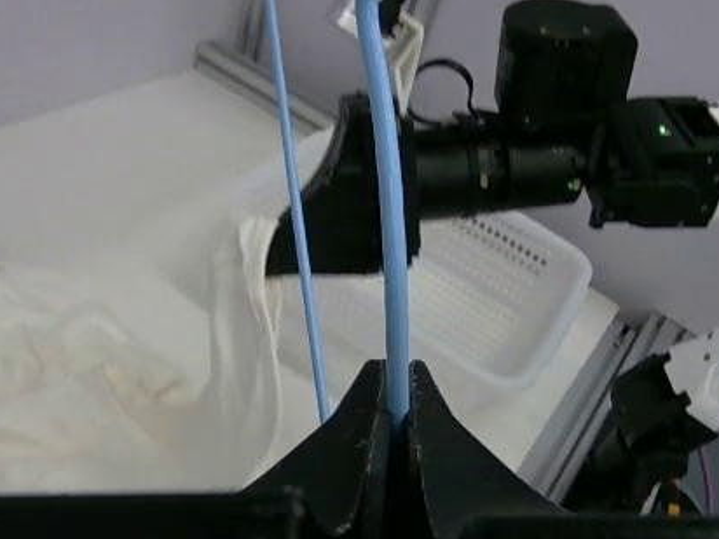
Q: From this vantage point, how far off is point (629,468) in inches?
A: Around 23.8in.
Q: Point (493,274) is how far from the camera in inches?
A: Roughly 32.2in.
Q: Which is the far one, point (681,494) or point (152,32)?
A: Point (152,32) is more distant.
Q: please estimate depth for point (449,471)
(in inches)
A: That's 3.3in.
